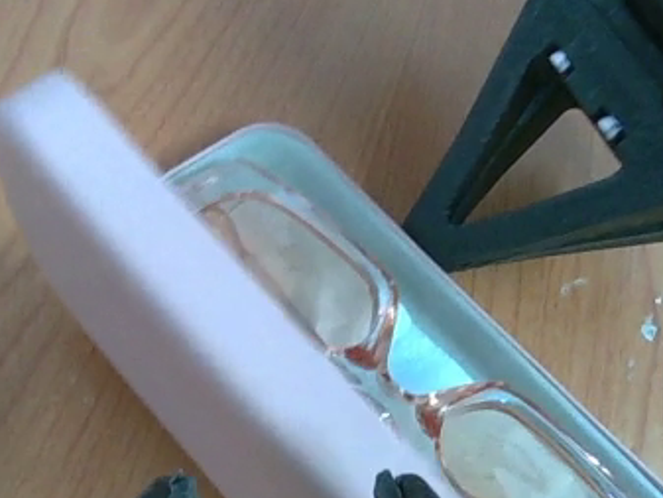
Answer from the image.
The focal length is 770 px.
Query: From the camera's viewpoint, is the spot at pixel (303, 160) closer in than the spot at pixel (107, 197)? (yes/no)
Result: No
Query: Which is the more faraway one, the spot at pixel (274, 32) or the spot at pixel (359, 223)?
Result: The spot at pixel (274, 32)
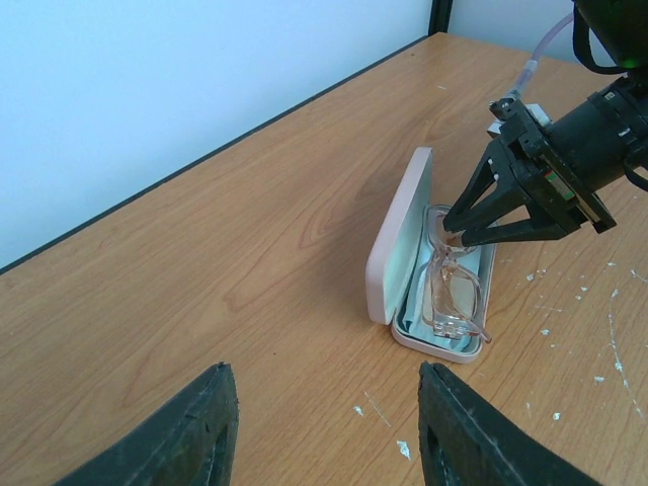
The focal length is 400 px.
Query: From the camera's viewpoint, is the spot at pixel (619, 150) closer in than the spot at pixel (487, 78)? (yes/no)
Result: Yes
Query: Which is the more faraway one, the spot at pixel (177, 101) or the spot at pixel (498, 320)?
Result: The spot at pixel (177, 101)
